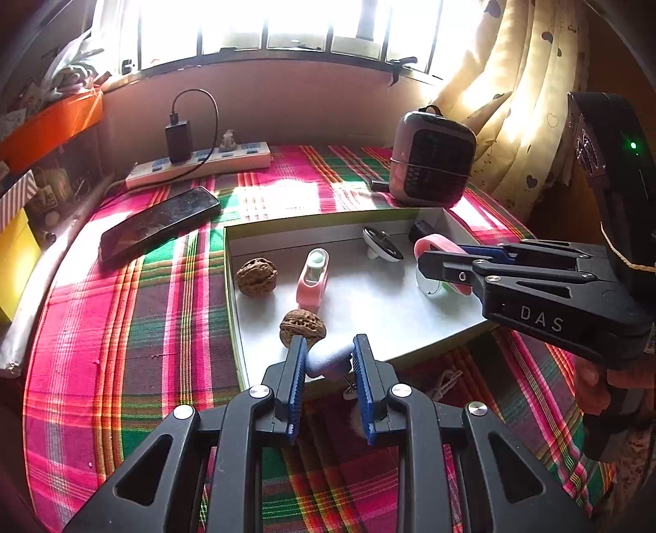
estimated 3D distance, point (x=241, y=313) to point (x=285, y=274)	5.5 centimetres.
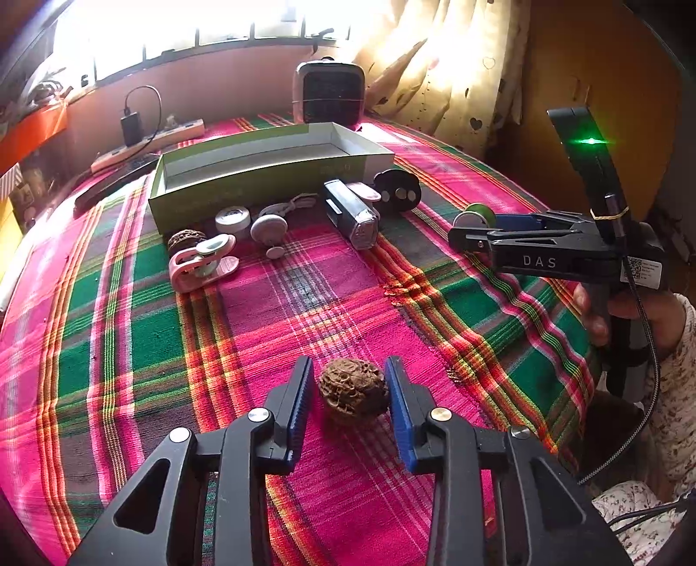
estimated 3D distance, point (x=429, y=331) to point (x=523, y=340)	7.0 centimetres.
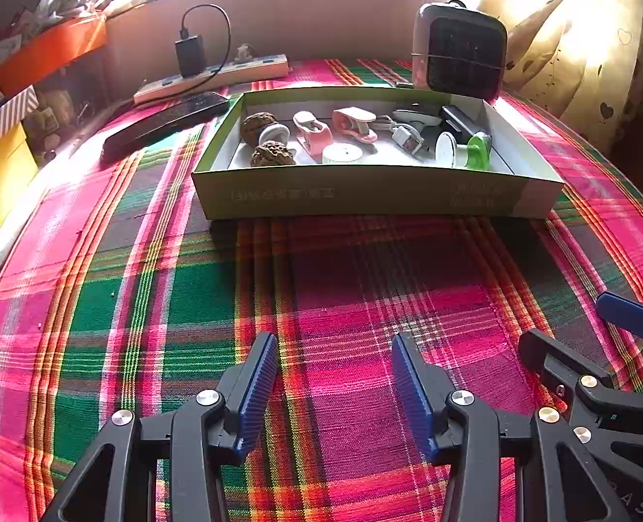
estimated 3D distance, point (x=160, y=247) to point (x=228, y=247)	4.8 centimetres.
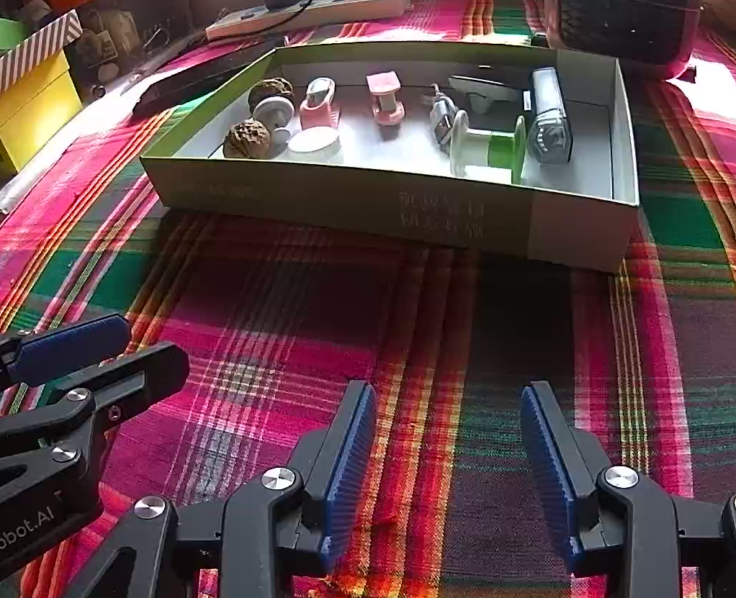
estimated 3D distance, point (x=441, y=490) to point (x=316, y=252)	11.3 centimetres.
